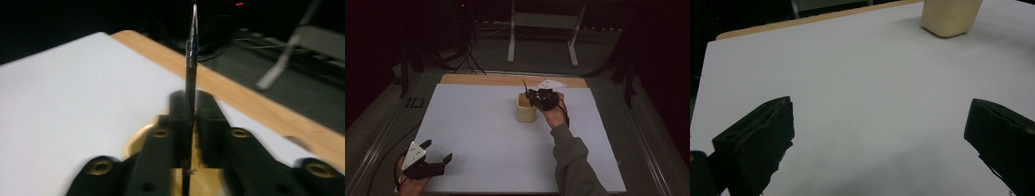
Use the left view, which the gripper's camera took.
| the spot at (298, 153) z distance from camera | 26.9 centimetres |
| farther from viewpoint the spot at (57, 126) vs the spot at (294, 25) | the spot at (294, 25) |
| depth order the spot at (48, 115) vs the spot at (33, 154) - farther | the spot at (48, 115) |
